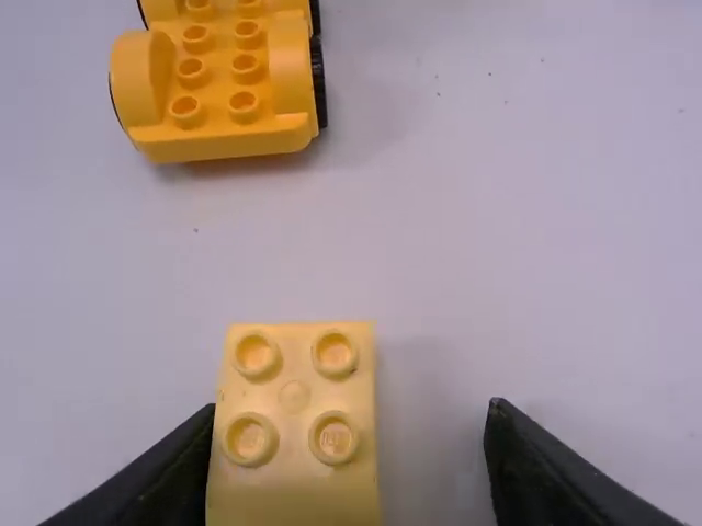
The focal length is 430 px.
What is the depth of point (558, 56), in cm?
16.1
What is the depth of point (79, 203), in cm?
13.7
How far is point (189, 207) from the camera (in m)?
0.135
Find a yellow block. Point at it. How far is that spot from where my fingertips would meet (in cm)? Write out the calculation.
Where the fingertips would meet: at (355, 425), depth ≈ 9.5 cm
Yellow block: at (293, 438), depth ≈ 8.1 cm
Forward = object depth − fingertip depth = 8.1 − 9.5 = -1.4 cm
Right of the fingertips ≈ -1.2 cm
Down from the fingertips ≈ -0.3 cm
Straight-line distance = √(forward² + right² + down²) = √((-1.4)² + (-1.2)² + (-0.3)²) = 1.9 cm
